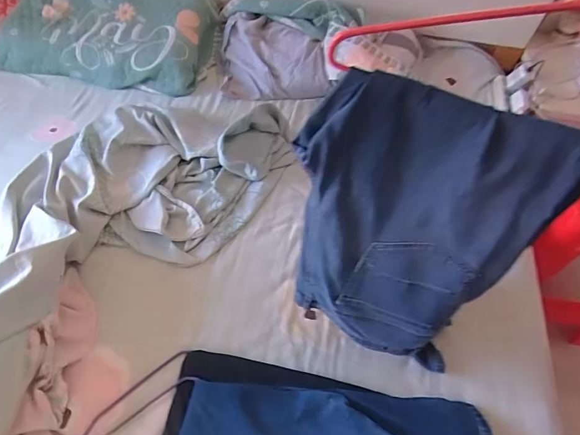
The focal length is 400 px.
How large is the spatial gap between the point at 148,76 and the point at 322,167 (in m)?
0.806

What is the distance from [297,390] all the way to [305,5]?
97.5 centimetres

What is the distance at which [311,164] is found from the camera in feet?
1.475

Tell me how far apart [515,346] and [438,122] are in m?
0.561

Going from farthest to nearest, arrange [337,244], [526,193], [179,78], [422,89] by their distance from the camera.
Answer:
[179,78], [337,244], [526,193], [422,89]

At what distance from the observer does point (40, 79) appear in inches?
41.44

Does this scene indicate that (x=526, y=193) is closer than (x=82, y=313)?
Yes

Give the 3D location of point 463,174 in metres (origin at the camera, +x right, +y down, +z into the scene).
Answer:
(0.171, -0.043, 0.428)

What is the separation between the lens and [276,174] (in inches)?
37.40

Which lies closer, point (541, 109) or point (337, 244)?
point (337, 244)

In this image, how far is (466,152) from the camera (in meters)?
0.415

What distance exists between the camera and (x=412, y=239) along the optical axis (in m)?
0.508

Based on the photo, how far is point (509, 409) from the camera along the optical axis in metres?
0.730

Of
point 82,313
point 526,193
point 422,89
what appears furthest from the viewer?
point 82,313

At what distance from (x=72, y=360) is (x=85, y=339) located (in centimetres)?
4.2

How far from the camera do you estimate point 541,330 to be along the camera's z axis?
77.4 cm

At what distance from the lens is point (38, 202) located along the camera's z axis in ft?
2.490

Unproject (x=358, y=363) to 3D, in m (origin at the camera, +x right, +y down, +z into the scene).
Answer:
(0.118, 0.261, 0.731)

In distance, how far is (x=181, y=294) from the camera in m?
0.771

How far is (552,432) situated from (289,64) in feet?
3.122

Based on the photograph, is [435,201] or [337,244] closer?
[435,201]

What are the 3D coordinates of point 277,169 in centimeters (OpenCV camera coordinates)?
(-3.5, -11.4, 95.7)

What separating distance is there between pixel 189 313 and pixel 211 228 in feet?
0.603
